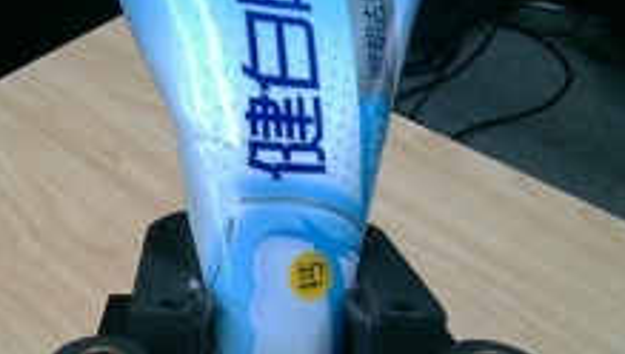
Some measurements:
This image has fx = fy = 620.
the spot at [566, 238] / the toothpaste tube @ [278, 115] distance - 0.369 m
the toothpaste tube @ [278, 115] depth from viewpoint - 0.083 m
measured depth of the spot at [566, 238] - 0.412 m
distance from camera to the spot at [229, 298] - 0.080 m
the spot at [449, 192] z-depth - 0.439 m
foreground pick, the spot at [438, 332] vs the spot at [435, 286] - The spot at [438, 332]
the spot at [338, 344] range from camera - 0.084 m
the spot at [215, 35] camera distance - 0.082 m
